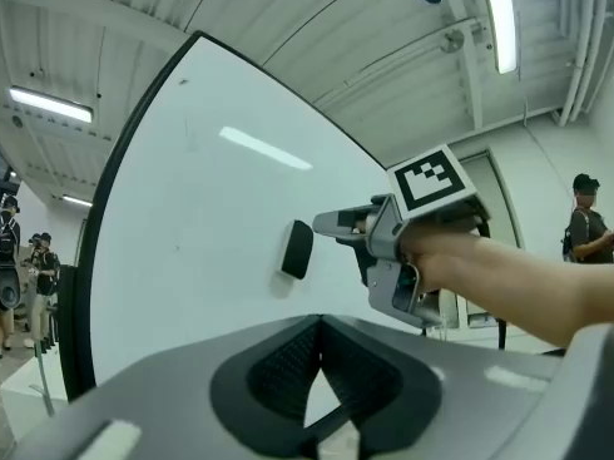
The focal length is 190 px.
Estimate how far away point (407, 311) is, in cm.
15.4
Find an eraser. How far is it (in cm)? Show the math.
Location: (295, 248)
Edges: (292, 276), (302, 222)
Apparent span = sqrt((302 - 292)^2 + (276 - 222)^2) = 55 px
Real span: about 10.7 cm
Distance from the camera = focal length * real span / apparent span = 190 * 10.7 / 55 = 37.0 cm
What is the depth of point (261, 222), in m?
0.32
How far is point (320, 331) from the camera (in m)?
0.10
